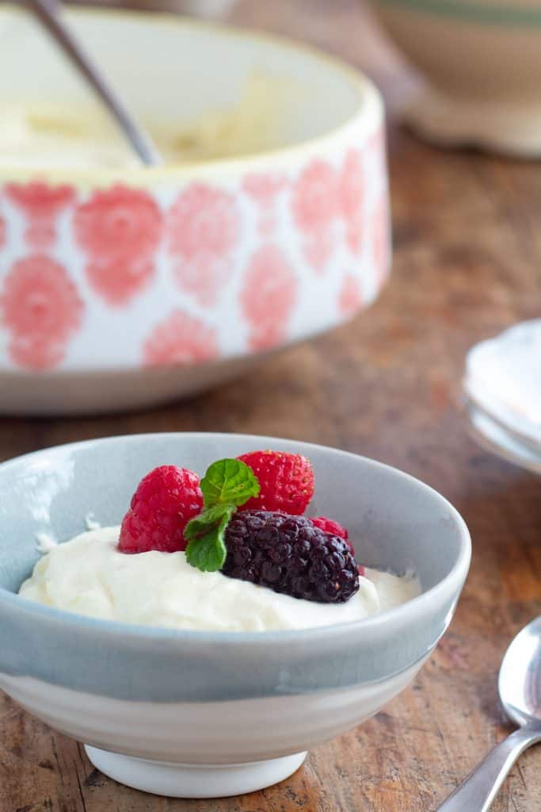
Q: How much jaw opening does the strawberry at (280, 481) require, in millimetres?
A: About 20 mm.
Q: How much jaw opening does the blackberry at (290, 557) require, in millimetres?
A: About 18 mm.
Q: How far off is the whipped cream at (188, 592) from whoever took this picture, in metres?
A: About 0.454 m.
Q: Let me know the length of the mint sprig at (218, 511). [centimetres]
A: I'd guess 2.8 cm.
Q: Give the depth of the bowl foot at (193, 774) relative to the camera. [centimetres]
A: Somewhere near 46.3 cm.
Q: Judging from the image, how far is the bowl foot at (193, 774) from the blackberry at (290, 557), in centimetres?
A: Close to 5.6 cm.
